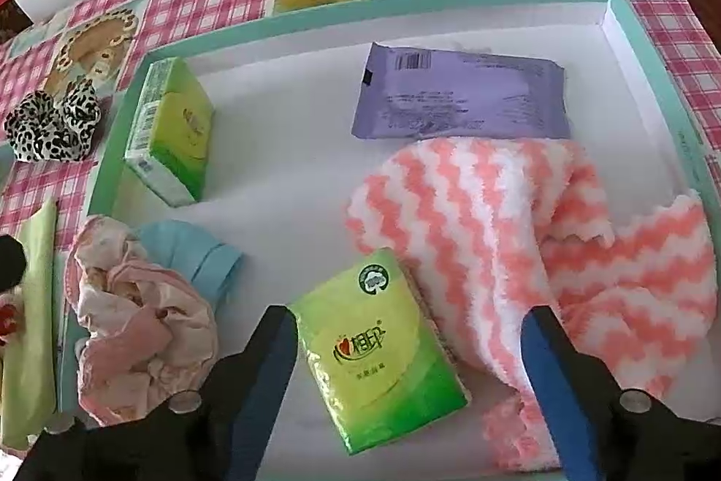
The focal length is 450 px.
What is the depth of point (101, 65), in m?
0.291
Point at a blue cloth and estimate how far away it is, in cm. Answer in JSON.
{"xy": [200, 257], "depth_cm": 17.9}
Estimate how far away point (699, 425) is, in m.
0.064
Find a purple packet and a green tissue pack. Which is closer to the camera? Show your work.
Purple packet: pixel (463, 100), depth ≈ 20.1 cm
Green tissue pack: pixel (379, 349), depth ≈ 14.3 cm
Compare the depths: 14.3 < 20.1
Closer to the camera: green tissue pack
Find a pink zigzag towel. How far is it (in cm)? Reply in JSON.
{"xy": [518, 224], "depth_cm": 13.8}
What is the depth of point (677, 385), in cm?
14.2
